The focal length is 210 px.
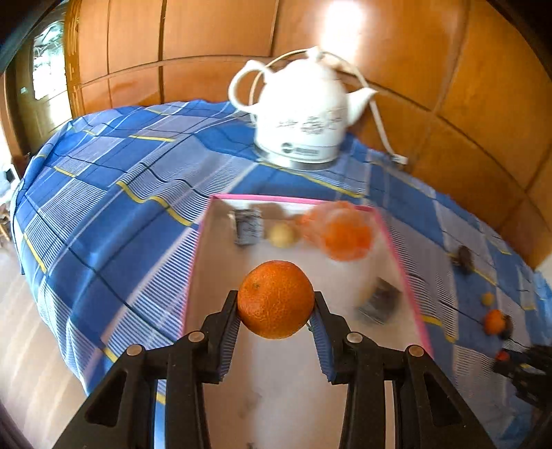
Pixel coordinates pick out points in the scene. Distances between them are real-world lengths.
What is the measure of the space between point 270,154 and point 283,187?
7.7 centimetres

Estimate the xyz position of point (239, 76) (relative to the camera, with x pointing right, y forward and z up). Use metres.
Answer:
(-0.054, 0.255, 0.256)

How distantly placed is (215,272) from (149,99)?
0.739 m

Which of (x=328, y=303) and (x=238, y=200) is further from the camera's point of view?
(x=238, y=200)

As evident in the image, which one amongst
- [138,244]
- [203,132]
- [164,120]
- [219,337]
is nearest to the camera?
[219,337]

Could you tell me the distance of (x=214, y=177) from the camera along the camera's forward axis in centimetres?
27.7

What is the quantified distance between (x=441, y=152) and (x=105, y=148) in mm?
765

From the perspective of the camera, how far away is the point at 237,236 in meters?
0.186

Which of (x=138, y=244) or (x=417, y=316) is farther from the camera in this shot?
(x=138, y=244)

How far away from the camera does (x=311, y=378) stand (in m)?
0.133

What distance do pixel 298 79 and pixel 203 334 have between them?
31.3cm

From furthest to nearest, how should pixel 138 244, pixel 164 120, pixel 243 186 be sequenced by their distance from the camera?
pixel 164 120 > pixel 243 186 > pixel 138 244

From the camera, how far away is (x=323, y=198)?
274 mm

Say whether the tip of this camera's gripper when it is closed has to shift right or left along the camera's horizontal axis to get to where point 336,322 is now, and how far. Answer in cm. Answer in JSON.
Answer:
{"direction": "right", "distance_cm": 2.7}

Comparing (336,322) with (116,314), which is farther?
(116,314)

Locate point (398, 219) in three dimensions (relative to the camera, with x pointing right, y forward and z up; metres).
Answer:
(0.182, 0.272, 0.031)

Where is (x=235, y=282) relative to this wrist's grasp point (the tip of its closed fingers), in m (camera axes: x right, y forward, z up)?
(-0.033, 0.048, -0.001)

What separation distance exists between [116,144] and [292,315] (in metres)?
0.496

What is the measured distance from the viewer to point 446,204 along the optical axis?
0.355 metres

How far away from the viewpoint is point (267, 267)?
10.6 centimetres

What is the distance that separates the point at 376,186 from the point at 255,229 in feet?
0.781

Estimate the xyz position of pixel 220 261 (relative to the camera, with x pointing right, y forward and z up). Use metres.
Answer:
(-0.049, 0.189, -0.019)

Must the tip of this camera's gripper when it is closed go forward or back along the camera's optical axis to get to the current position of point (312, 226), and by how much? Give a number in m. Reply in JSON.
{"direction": "forward", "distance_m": 0.056}

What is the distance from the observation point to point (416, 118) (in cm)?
33.2

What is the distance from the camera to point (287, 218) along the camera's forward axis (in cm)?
23.1

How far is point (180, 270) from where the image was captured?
18.2 centimetres

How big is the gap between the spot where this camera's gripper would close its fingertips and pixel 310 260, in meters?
0.083
